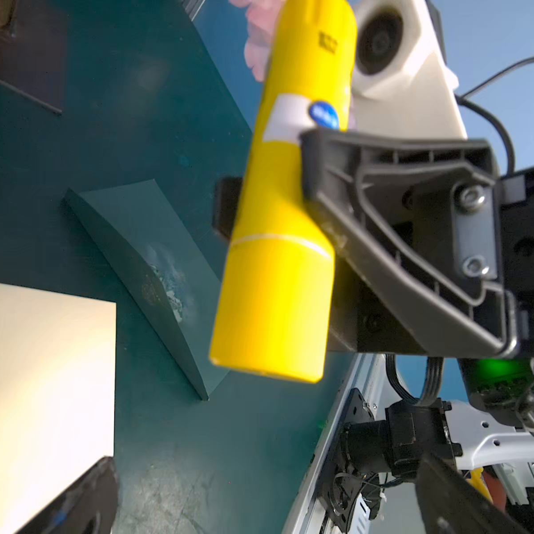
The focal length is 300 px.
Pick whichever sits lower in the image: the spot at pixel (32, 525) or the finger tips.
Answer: the spot at pixel (32, 525)
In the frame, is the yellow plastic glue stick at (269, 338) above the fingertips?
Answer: yes
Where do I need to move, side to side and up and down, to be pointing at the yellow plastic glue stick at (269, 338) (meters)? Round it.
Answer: left by 0.00 metres, then up by 0.05 metres
